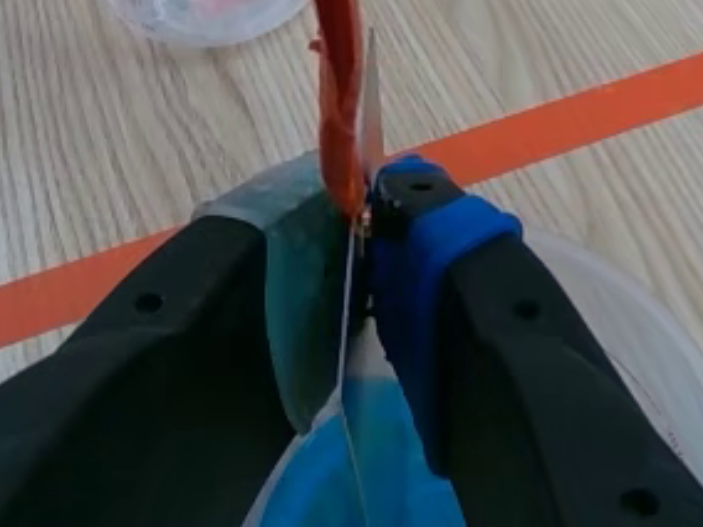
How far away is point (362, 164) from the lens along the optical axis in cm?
10.8

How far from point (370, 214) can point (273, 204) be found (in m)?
0.013

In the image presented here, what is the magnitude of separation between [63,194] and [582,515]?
261 millimetres

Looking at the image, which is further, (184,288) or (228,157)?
(228,157)

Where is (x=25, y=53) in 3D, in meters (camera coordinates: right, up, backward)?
(-0.110, 0.072, -0.337)

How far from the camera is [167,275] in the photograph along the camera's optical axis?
0.312 feet

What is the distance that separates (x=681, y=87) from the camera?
0.297 m

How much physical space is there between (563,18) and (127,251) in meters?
0.160

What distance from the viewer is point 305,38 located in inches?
12.87

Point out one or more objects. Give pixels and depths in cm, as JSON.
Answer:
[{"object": "plate", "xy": [360, 330], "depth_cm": 12.7}]

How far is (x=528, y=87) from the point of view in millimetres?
305

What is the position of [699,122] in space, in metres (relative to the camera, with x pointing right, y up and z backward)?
(0.108, 0.044, -0.290)

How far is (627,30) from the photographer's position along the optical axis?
312 mm

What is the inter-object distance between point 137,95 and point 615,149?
154 mm

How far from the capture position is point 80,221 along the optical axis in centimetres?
29.7

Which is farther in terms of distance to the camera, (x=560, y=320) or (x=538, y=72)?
(x=538, y=72)

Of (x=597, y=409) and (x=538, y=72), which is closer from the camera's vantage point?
(x=597, y=409)

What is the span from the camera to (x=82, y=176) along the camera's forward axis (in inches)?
12.02
